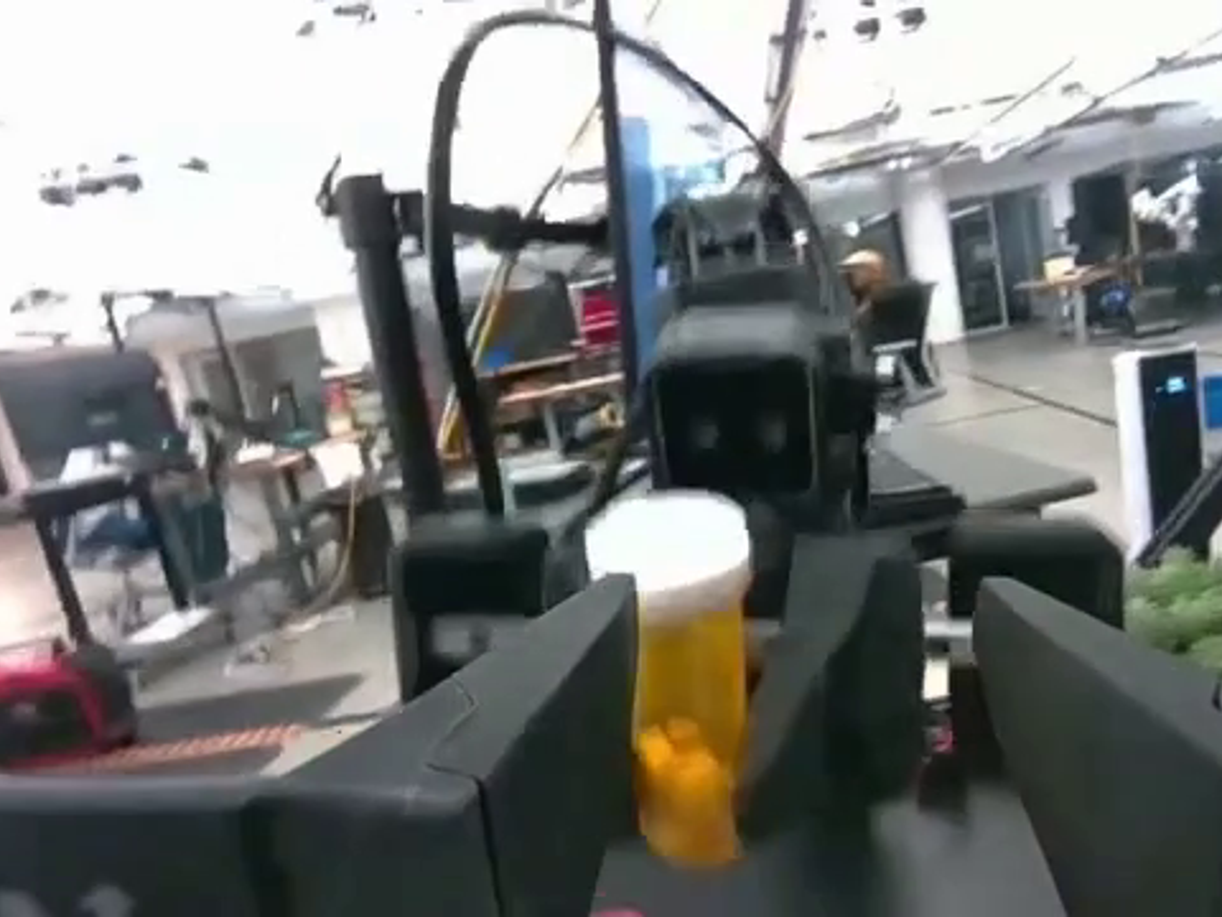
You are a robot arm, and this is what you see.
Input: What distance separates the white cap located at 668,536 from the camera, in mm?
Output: Roughly 143 mm from the viewpoint.
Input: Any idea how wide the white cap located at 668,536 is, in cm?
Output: Maybe 2.7 cm.
